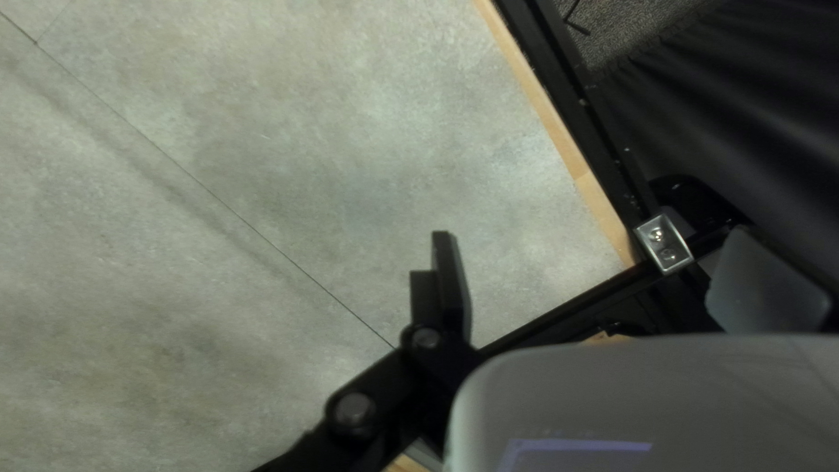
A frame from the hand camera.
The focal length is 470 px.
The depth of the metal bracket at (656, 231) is 11.1 in.
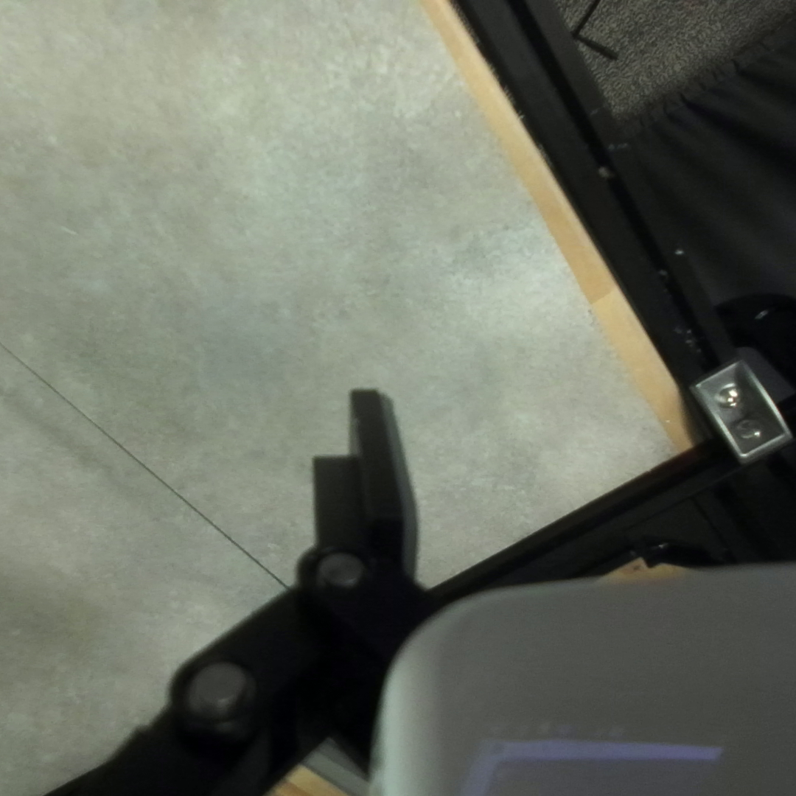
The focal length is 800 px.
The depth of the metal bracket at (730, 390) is 11.1 in.
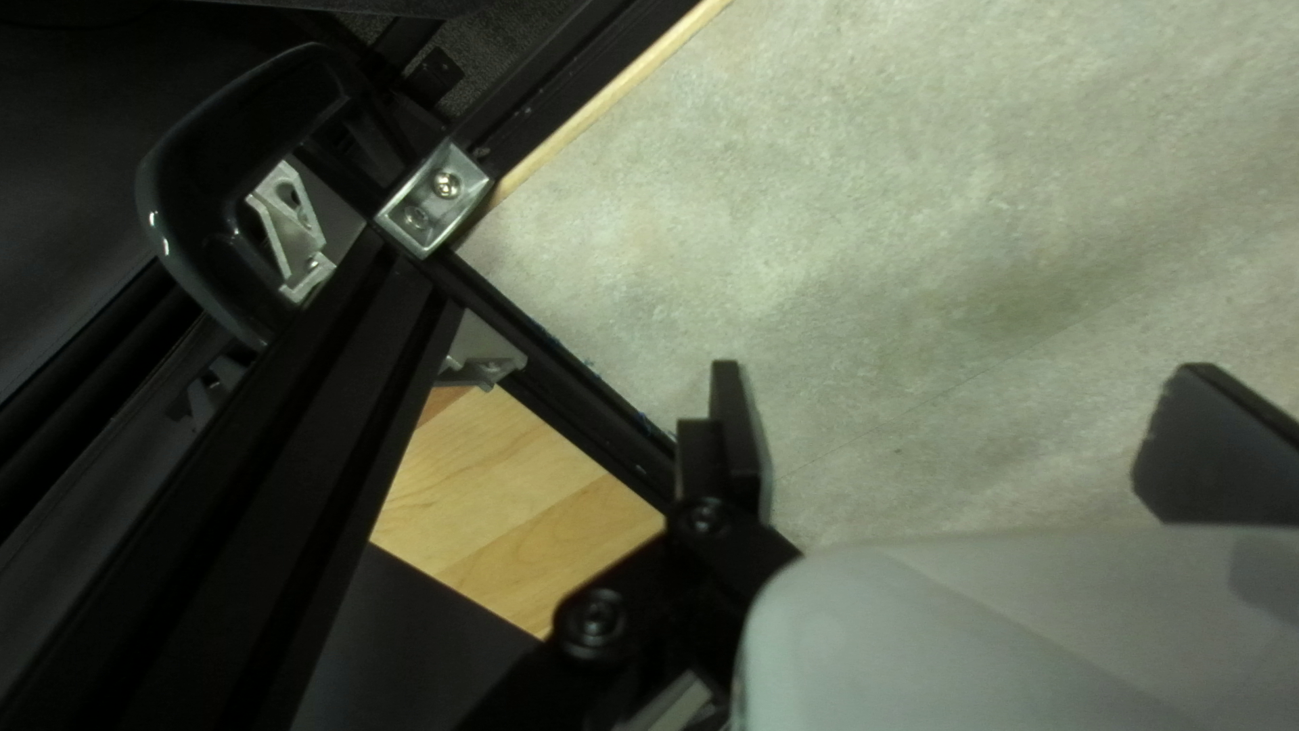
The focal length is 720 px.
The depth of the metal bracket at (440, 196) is 9.1 in.
